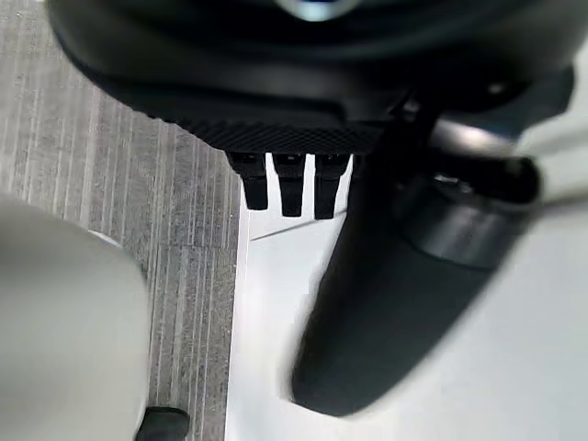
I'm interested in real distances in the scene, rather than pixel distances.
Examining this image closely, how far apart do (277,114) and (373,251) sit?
33 mm

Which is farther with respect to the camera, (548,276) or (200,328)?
(200,328)

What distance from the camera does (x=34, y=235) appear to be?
4.09 inches

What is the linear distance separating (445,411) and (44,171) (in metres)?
0.672

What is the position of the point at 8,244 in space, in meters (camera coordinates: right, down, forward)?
(-0.103, 0.004, 0.092)

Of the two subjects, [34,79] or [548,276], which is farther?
[34,79]

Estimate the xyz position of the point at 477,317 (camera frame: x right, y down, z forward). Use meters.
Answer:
(0.081, 0.040, 0.130)

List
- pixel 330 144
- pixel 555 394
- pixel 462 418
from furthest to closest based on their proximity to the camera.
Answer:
pixel 462 418
pixel 555 394
pixel 330 144

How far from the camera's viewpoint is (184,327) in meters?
0.553

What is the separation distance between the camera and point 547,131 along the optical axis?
0.106m

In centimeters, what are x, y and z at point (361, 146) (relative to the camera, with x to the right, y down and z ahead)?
(1.4, -2.2, 7.1)

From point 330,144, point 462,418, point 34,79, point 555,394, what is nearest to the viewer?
point 330,144

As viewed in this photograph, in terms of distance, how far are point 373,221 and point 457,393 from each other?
0.130 metres

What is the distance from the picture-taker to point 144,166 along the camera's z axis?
0.554 metres

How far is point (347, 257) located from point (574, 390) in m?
0.112

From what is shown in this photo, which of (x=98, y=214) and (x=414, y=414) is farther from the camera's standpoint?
(x=98, y=214)

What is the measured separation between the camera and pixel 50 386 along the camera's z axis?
0.268 feet

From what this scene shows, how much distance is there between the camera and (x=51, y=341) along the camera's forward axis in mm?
86

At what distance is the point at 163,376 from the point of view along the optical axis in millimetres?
528

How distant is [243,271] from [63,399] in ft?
1.555

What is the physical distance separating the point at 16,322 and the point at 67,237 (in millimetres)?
49

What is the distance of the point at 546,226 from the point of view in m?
0.109

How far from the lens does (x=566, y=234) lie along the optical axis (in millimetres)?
103
